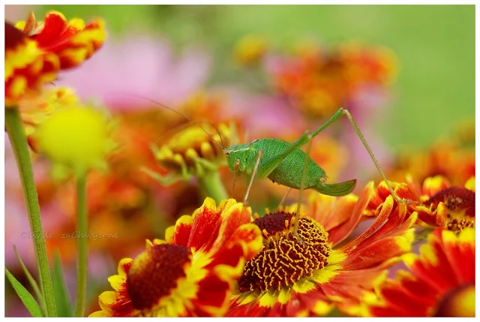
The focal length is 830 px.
At what distance from the camera does the green katydid appear?
A: 24.0 centimetres
B: 11.6 centimetres
-> B
